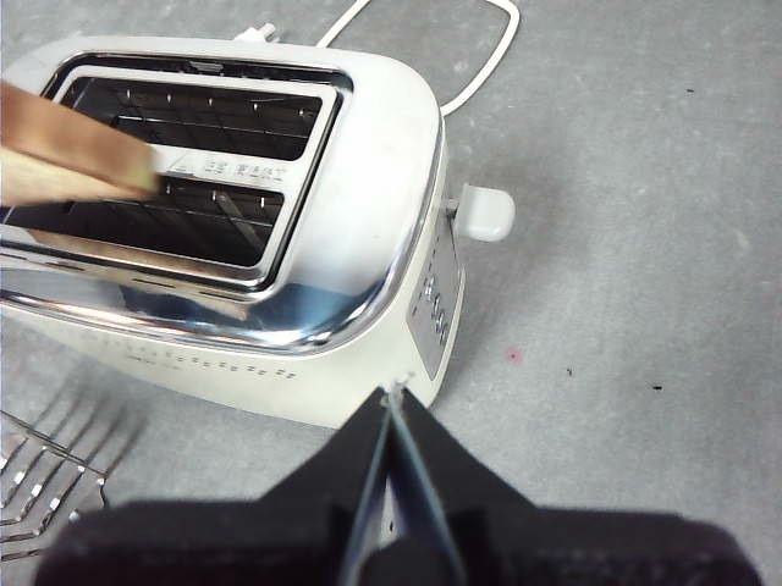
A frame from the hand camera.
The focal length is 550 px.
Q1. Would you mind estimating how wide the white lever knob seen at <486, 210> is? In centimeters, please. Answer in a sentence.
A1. The white lever knob seen at <486, 210> measures 2.8 centimeters across.

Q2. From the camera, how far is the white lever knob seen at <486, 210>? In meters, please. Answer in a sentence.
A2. The white lever knob seen at <486, 210> has a depth from the camera of 0.270 meters.

